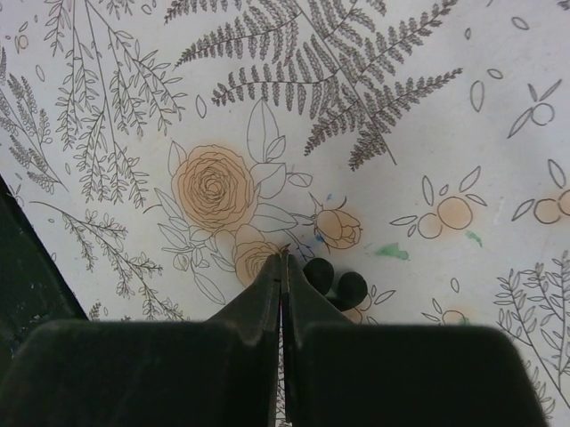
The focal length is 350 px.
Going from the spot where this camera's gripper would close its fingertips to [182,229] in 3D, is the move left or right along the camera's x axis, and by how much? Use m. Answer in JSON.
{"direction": "left", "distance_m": 0.047}

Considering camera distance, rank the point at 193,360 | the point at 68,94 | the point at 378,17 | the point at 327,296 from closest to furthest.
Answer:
the point at 193,360, the point at 378,17, the point at 327,296, the point at 68,94

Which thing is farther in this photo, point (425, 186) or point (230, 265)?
point (230, 265)

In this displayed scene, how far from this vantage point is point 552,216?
0.390ft

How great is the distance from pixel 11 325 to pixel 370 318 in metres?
0.23

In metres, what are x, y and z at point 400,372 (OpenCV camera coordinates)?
(0.010, 0.014, 0.031)

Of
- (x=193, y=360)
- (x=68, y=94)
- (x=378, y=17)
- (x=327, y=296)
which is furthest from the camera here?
(x=68, y=94)

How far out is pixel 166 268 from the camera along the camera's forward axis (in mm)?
174

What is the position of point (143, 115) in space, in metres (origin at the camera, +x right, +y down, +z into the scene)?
(-0.064, -0.046, 0.158)

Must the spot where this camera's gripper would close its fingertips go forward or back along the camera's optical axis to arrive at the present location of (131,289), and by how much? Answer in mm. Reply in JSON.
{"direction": "forward", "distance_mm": 35}

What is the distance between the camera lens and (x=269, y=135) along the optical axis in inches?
5.61

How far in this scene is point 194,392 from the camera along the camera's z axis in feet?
0.10

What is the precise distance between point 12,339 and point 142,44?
0.21 metres

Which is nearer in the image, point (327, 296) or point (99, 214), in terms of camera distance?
point (327, 296)

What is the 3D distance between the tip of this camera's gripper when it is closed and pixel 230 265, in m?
0.03

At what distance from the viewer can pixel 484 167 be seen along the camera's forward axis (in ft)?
0.40

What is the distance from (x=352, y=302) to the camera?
0.14m

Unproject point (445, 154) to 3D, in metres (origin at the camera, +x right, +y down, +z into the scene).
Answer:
(0.057, -0.023, 0.124)

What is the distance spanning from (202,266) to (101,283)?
66mm

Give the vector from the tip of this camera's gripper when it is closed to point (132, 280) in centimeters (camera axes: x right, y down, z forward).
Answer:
(-7.9, 1.4, 3.3)

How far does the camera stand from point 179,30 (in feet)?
0.47

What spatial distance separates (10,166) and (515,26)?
24.1cm

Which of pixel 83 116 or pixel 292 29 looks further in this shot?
pixel 83 116

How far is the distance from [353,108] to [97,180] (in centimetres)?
12.9

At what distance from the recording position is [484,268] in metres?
0.13

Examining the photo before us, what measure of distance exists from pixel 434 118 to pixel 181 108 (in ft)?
0.34

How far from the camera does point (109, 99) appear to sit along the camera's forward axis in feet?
0.53
